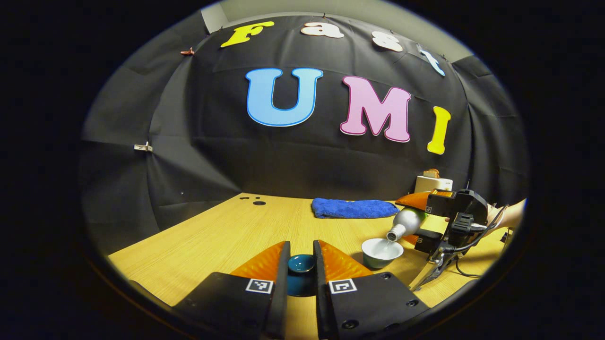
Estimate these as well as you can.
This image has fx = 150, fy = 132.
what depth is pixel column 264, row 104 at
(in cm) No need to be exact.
I'd estimate 55 centimeters.
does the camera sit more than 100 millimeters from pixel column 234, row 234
Yes.
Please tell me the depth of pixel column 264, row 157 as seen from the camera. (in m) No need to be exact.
0.63 meters.
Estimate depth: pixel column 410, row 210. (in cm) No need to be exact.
22 centimeters, roughly.
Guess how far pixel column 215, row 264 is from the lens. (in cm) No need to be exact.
It's roughly 18 centimeters from the lens.
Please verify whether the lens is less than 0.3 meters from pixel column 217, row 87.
No.
